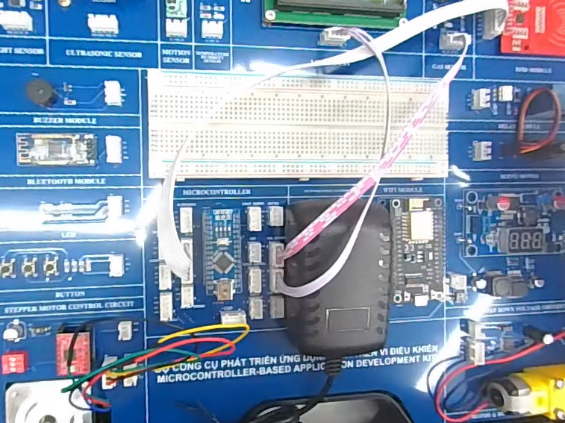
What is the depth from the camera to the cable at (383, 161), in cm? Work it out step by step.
Opposite edges: (469, 45), (287, 259)
Physical size parallel to the image plane ≈ 14.3 cm
Size in the image = √((469 - 287)² + (259 - 45)²) = 281 px
Focal length ≈ 420 px
Distance = focal length × physical size / size in the image = 420 × 14.3 / 281 = 21.4 cm
